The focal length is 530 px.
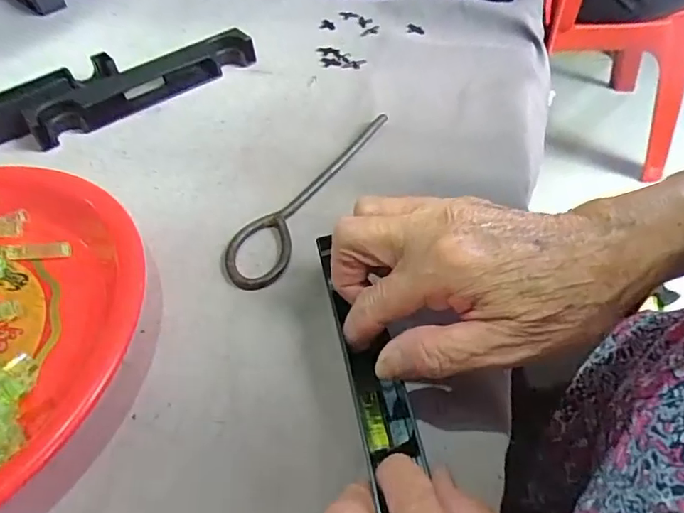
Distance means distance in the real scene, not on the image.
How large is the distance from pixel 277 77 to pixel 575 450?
37.4 centimetres

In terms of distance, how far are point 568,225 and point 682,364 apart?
13.2 centimetres

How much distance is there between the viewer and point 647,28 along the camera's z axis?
0.900m

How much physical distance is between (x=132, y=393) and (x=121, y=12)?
18.31 inches

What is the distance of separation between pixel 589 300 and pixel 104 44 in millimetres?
540

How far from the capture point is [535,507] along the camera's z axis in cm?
35.0

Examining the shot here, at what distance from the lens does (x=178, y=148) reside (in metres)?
0.411

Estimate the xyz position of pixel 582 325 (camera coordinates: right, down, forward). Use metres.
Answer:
(0.097, 0.028, 0.214)

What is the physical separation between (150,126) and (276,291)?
0.693 feet

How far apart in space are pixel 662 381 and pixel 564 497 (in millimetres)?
103

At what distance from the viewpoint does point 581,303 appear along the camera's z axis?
21.3 centimetres

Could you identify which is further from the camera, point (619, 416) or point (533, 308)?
point (619, 416)

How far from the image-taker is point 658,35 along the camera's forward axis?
0.909m

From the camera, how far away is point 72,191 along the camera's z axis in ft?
1.163

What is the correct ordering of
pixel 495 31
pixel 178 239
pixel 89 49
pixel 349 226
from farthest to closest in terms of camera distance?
pixel 89 49, pixel 495 31, pixel 178 239, pixel 349 226

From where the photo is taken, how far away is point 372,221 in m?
0.248

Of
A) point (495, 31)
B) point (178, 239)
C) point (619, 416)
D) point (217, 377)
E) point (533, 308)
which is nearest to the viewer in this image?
point (533, 308)

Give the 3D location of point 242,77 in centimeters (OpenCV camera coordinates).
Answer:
(-8.8, -15.9, 47.1)

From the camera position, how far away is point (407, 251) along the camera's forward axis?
0.236 metres

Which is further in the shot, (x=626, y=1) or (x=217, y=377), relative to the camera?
(x=626, y=1)

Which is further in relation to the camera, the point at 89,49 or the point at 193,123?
the point at 89,49

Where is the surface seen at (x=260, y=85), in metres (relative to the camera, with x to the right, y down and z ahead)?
(-0.071, -0.148, 0.462)

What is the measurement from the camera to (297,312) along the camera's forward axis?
293mm
